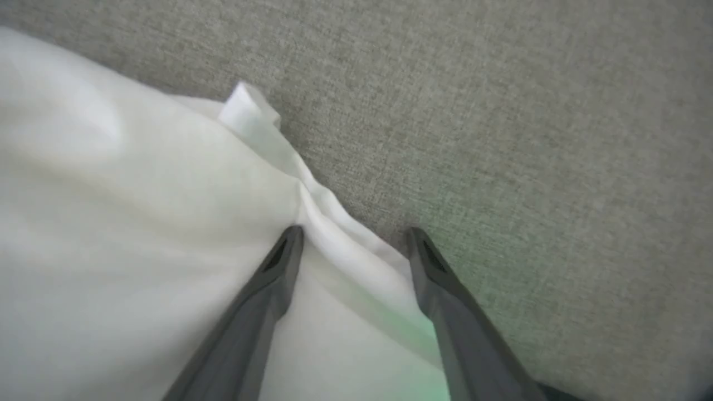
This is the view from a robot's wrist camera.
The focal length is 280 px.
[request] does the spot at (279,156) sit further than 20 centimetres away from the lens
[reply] No.
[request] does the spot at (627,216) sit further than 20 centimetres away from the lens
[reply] No.
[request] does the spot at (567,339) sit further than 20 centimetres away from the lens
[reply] No.
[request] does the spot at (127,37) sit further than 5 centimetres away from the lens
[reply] Yes.
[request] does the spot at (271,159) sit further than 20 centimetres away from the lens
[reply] No.
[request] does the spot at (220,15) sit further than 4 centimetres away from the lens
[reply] Yes.
